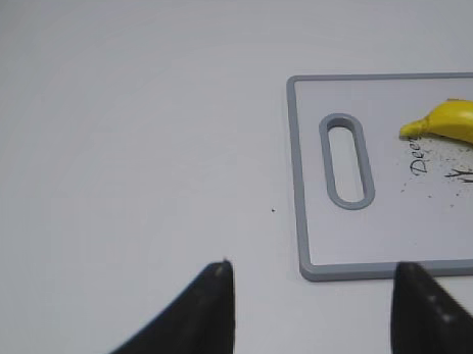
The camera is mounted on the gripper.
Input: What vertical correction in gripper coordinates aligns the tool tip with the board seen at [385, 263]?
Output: Down 5.1 inches.
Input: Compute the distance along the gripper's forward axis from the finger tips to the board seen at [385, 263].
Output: 8.9 inches.
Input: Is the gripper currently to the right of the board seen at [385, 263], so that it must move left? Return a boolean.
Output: False
